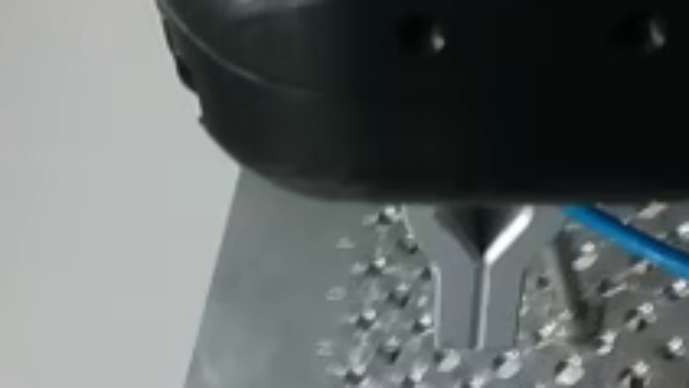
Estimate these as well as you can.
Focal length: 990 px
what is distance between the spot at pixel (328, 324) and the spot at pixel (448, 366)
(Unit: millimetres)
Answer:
45 mm.
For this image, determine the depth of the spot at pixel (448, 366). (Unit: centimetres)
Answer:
32.5 cm.
